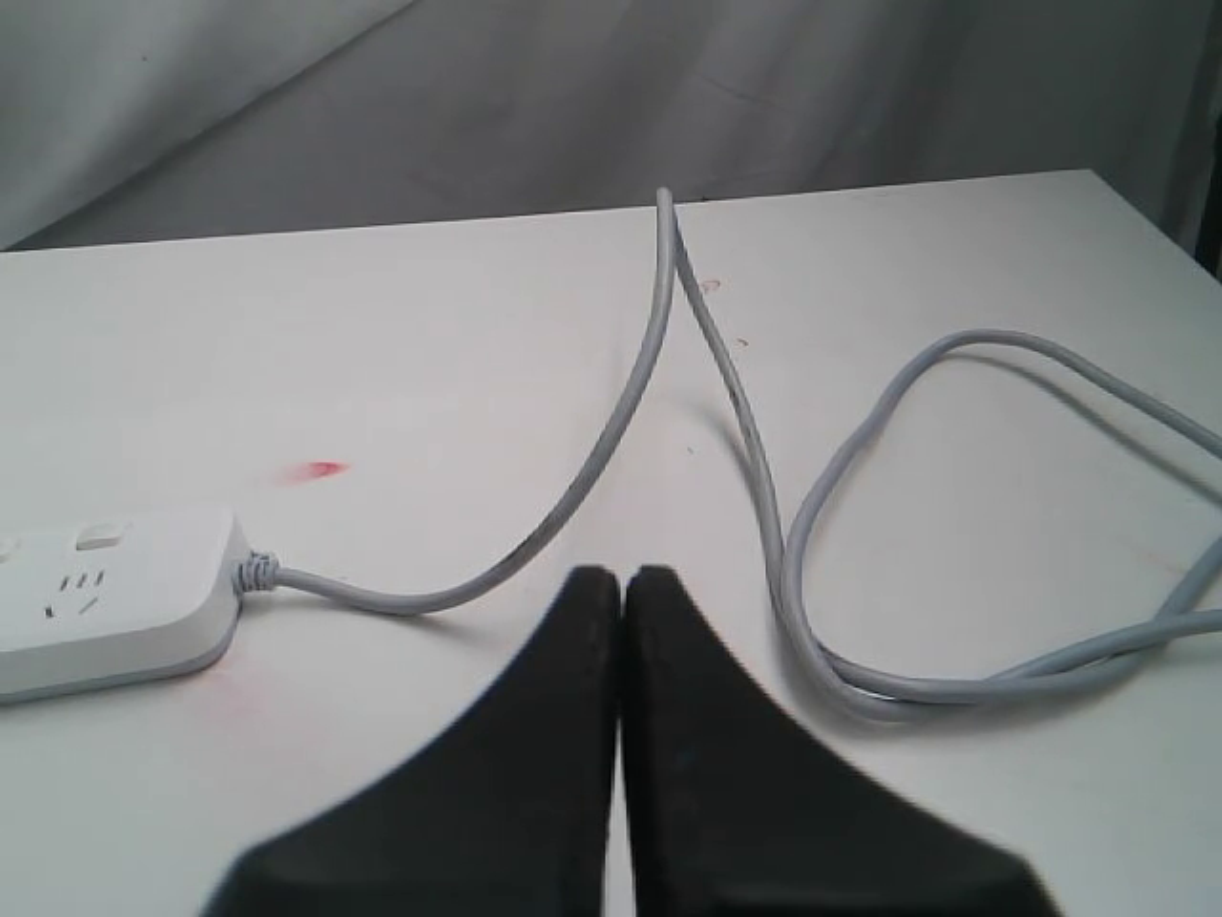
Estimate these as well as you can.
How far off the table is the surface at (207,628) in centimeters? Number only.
2.0

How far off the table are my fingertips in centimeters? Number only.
17.0

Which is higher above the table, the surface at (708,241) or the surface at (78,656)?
surface at (78,656)

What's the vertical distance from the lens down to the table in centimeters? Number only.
26.6

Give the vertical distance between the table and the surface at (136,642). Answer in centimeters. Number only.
2.6

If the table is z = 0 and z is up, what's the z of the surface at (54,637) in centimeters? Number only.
3.4

